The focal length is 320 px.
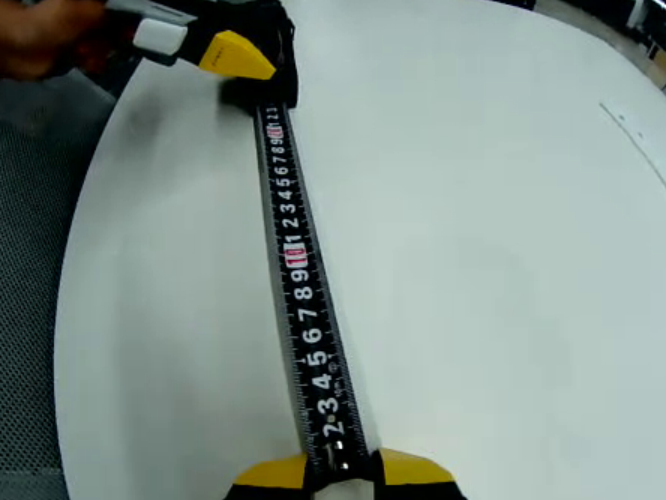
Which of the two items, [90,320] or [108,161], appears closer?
[90,320]

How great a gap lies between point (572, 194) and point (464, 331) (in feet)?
0.49

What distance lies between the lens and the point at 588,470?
94 mm

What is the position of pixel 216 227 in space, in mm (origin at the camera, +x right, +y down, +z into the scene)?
(-68, -15, 177)

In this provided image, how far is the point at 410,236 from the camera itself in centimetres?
16.7

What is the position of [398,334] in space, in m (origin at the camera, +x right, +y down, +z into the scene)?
(0.030, 0.039, 0.141)

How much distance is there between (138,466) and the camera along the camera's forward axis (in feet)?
0.36

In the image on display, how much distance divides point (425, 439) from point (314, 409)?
0.05 m

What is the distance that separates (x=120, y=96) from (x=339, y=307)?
1.264 ft

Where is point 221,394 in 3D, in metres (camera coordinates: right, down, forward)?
(-0.053, 0.065, 0.130)

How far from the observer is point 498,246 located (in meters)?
0.16

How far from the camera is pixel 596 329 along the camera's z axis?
134mm

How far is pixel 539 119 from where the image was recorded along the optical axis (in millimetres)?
232

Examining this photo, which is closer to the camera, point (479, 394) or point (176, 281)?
point (479, 394)

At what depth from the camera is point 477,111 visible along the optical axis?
0.752 feet

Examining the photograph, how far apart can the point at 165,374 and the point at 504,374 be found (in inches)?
6.63

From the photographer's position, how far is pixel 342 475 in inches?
3.69

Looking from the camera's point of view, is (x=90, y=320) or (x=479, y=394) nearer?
(x=479, y=394)

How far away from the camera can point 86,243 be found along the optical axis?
0.18 meters

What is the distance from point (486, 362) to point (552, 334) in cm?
4.6

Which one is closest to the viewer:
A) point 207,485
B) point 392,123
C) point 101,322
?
point 207,485

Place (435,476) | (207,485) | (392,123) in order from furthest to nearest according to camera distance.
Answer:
(392,123), (207,485), (435,476)

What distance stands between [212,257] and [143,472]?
0.12 m
